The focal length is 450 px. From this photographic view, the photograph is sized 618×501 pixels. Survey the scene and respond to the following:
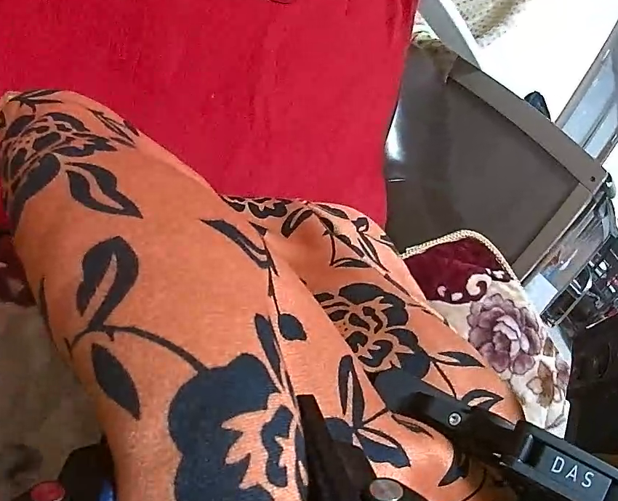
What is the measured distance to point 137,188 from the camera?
0.124 metres

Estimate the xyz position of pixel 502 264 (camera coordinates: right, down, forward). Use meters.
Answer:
(0.329, 0.017, 0.703)

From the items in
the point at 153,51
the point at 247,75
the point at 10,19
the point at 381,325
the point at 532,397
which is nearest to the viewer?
the point at 381,325

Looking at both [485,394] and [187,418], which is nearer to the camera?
[187,418]

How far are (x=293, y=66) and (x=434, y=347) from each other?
1.382 ft

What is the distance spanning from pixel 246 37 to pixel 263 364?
0.453 meters

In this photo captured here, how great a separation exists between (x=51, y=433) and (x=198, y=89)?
13.91 inches

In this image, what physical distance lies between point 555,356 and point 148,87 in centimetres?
66.8

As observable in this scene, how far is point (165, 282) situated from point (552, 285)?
126.6 cm

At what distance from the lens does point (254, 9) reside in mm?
459

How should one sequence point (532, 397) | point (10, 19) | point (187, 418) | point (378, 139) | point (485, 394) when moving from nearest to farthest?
1. point (187, 418)
2. point (485, 394)
3. point (10, 19)
4. point (532, 397)
5. point (378, 139)

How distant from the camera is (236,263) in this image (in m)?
0.114

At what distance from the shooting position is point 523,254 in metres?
0.881

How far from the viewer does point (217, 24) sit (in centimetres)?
43.0

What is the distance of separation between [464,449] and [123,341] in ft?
0.462

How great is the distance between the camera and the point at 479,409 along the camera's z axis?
0.530 ft

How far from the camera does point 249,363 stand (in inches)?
3.58

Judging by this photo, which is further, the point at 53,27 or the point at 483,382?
the point at 53,27

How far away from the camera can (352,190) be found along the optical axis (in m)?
0.616

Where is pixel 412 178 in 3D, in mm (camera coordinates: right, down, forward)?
(213, -145, 881)

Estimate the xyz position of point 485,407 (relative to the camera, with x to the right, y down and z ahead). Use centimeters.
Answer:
(7.9, 6.4, 17.3)

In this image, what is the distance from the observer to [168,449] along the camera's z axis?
7.4 cm
